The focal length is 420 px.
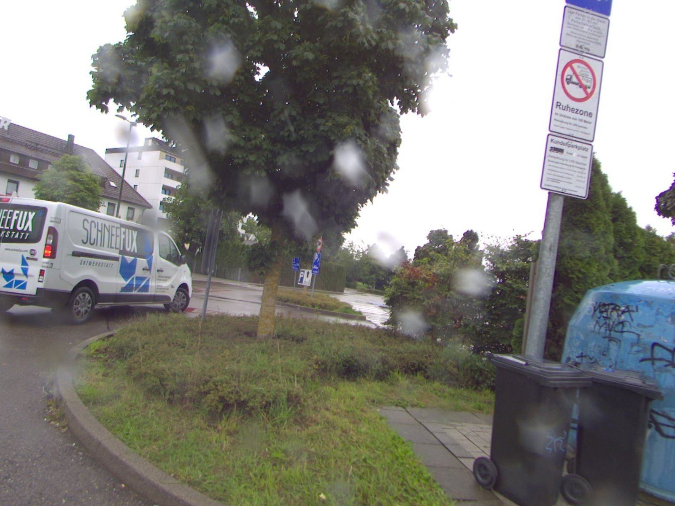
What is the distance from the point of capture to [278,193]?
531cm

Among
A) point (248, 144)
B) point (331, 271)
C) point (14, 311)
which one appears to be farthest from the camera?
point (331, 271)

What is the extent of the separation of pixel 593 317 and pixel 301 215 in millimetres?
3613

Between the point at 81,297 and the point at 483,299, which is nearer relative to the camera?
the point at 81,297

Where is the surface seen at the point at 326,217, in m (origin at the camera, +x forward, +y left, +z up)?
(5.79, 0.16, 0.47)

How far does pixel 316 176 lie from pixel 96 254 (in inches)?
183

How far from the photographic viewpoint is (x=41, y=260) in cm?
616

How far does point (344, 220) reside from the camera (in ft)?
19.5

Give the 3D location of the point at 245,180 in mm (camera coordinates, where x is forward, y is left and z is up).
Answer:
(5267, 1174, 891)

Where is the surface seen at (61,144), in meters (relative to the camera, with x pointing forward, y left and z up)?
(48.15, 32.68, 12.39)

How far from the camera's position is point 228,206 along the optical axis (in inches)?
230

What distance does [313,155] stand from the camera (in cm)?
468

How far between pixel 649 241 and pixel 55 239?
8.27 meters

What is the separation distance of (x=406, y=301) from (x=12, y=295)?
25.1 feet

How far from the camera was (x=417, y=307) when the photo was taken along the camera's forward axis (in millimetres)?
8721

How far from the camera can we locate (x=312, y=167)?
4.78 m

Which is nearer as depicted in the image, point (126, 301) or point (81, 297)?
point (81, 297)

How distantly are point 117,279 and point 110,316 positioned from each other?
115 cm

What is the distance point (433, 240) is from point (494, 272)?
30.9m

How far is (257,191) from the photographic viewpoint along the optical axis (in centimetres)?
528

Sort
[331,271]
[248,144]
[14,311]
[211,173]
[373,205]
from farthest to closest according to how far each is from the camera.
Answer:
1. [331,271]
2. [14,311]
3. [373,205]
4. [211,173]
5. [248,144]

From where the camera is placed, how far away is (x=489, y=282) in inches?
306

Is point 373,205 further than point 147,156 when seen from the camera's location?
No
